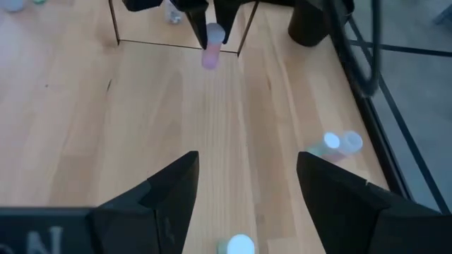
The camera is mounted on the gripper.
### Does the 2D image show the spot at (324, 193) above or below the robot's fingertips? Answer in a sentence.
The spot at (324, 193) appears below the robot's fingertips in the 2D image.

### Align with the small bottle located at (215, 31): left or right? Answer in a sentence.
Relative to the end effector, the small bottle located at (215, 31) falls on the left.

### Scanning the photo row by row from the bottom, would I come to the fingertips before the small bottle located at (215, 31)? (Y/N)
Y.

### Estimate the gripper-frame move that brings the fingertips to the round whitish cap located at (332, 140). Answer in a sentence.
You'd move 151 millimetres to the right, 87 millimetres down and 220 millimetres forward.

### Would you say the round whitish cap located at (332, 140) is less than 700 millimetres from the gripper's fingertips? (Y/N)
Y

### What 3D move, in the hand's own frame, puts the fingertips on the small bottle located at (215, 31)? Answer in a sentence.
It's 24 millimetres to the left, 66 millimetres up and 205 millimetres forward.

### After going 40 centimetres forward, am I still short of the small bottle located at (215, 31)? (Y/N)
N

